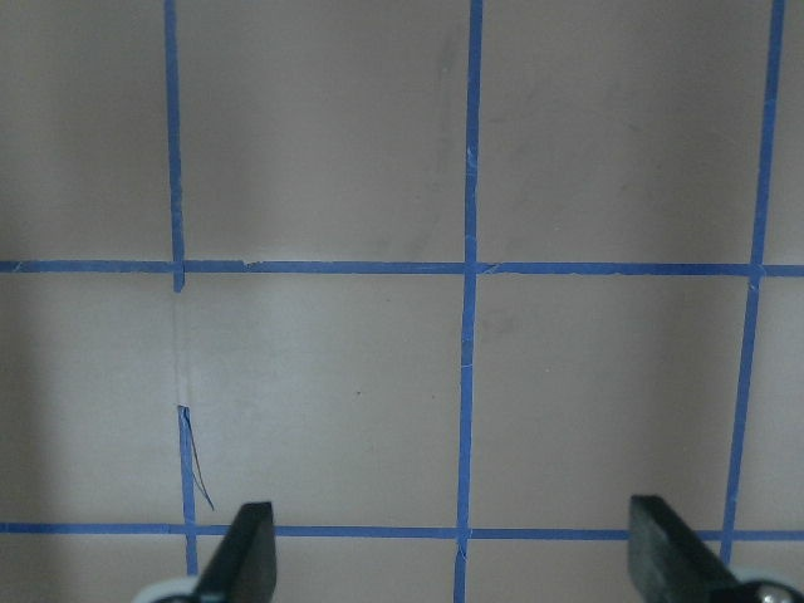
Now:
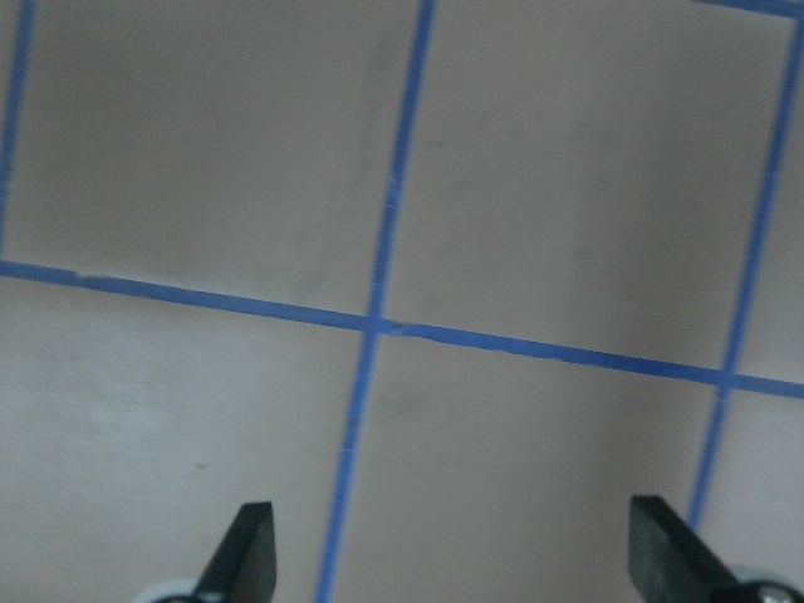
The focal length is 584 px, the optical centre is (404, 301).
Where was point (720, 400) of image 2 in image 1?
[754, 288]
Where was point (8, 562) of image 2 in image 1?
[225, 483]
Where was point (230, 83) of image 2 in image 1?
[337, 100]
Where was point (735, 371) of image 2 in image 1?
[763, 262]
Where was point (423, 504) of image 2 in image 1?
[528, 399]
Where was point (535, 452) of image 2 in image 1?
[609, 348]
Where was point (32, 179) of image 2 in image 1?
[201, 197]
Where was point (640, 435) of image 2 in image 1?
[690, 323]
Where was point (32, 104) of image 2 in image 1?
[192, 141]
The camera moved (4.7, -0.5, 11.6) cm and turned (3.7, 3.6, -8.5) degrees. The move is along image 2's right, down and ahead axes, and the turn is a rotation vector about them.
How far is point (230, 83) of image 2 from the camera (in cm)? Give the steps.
Match in image 1: (337, 100)
Lens distortion: small
Without the rotation = (337, 100) rotated by (-3.7, -3.6, 8.5) degrees = (329, 130)
Parallax in x = 329 - 230 = 99 px
Pixels from centre = 329 - 404 = -75 px
Depth = (focal length · move right - pixels from centre · move ahead) / parallax = (584 · 4.7 - (-75) · 11.6) / 99 = (2744.8 - (-870)) / 99 = 3614.8 / 99 = 36.5 cm
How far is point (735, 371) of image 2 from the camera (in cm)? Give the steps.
Match in image 1: (763, 262)
Lens distortion: small
Without the rotation = (763, 262) rotated by (-3.7, -3.6, 8.5) degrees = (714, 349)
Parallax in y = 349 - 371 = -22 px
Pixels from centre = 349 - 301 = 48 px
Depth = (focal length · move down - pixels from centre · move ahead) / parallax = (584 · (-0.5) - 48 · 11.6) / (-22) = (-292 - 556.8) / (-22) = -848.8 / (-22) = 38.6 cm
